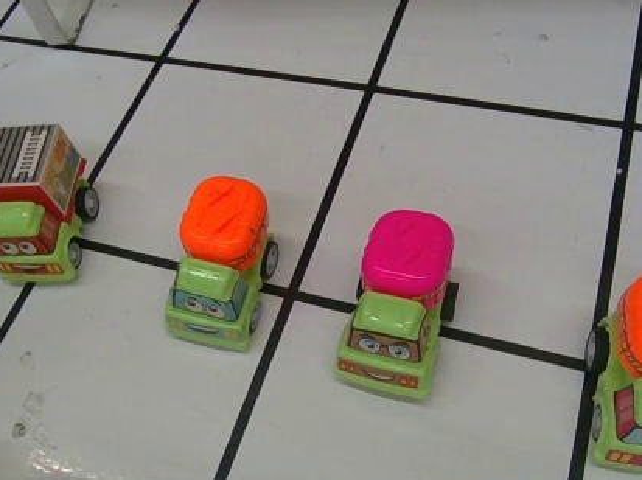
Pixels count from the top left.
If pixel rows were numbered from the bottom of the photo upward, which of the orange-topped vehicle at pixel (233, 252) or the pink-topped truck would sit on a lower-numbered row?

the pink-topped truck

Exchanging the pink-topped truck with the orange-topped vehicle, does the pink-topped truck travel toward the image's right or left side?

left

To stop the orange-topped vehicle from being pushed sideways into the pink-topped truck, which side of the orange-topped vehicle should a stopper go on, right or left, as the camera sees it?

right

If you swept your eyes up from the bottom edge of the picture, which of the orange-topped vehicle or the pink-topped truck would you come to first?

the pink-topped truck

